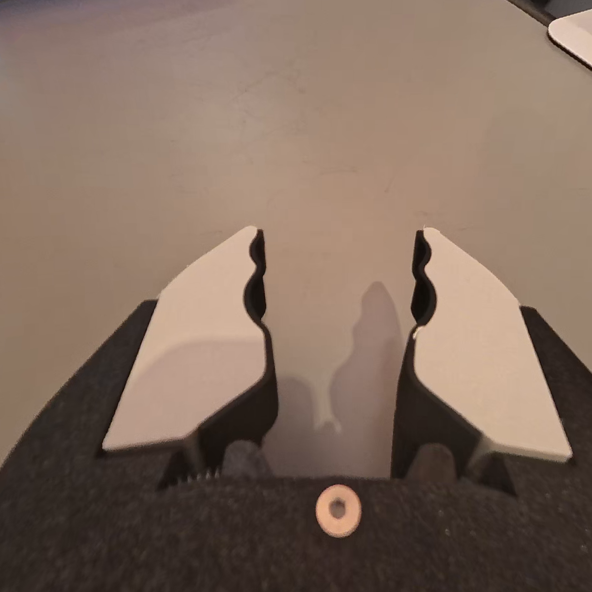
**How much further away from here is pixel (x=407, y=260) than pixel (x=550, y=336)? No need to be exact.**
0.13 metres

**Between pixel (x=394, y=340) and pixel (x=96, y=205), which is further from where the shot was taken?**
pixel (x=96, y=205)

**I want to know how far pixel (x=293, y=360) is from the camera. No need to be exact.**
0.19 metres

**How far from the camera would you say pixel (x=40, y=276) is? No need to be exact.**
0.23 metres

**Distance between pixel (x=293, y=360) and pixel (x=363, y=271) please
No need to be exact.**
0.06 metres

